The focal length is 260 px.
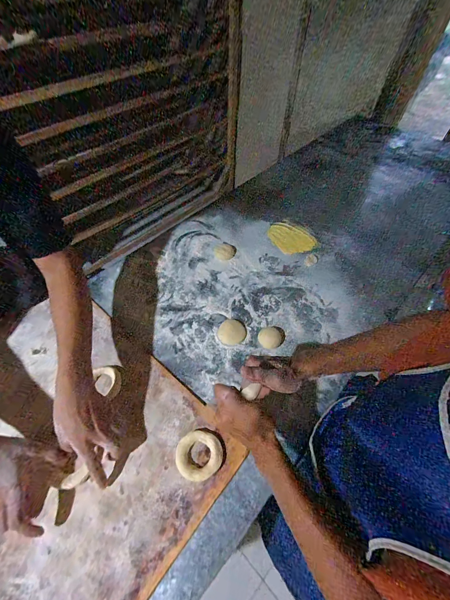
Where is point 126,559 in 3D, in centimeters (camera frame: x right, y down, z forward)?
(-14.5, 38.2, 38.3)

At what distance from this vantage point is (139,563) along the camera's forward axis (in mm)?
380

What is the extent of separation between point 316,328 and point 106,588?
56.3cm

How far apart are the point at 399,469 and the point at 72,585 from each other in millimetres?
472

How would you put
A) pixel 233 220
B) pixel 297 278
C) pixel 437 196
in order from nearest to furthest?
pixel 437 196 < pixel 297 278 < pixel 233 220

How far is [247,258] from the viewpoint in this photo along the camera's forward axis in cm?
71.9

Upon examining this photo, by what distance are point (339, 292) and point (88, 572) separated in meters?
0.689

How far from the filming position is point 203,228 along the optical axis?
0.797 meters

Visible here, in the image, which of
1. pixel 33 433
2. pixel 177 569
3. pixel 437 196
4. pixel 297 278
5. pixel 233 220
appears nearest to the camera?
pixel 177 569

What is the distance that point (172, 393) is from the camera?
51.7cm

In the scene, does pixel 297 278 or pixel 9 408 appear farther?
pixel 297 278

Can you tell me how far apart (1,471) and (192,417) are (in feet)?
0.953

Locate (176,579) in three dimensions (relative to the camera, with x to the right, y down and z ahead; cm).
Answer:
(-7.0, 40.2, 37.3)

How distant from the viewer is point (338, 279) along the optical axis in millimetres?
666

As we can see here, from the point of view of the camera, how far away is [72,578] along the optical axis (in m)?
0.371

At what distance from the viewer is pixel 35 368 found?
545 mm

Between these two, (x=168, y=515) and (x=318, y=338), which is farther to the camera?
(x=318, y=338)

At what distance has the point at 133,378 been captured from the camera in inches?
20.70

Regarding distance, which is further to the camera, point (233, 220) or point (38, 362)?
point (233, 220)

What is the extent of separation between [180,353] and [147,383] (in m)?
0.091

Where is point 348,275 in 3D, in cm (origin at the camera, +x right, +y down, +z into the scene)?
(31.6, -6.3, 66.5)

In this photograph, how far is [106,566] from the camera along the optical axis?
379 millimetres

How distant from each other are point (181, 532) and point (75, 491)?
185 mm
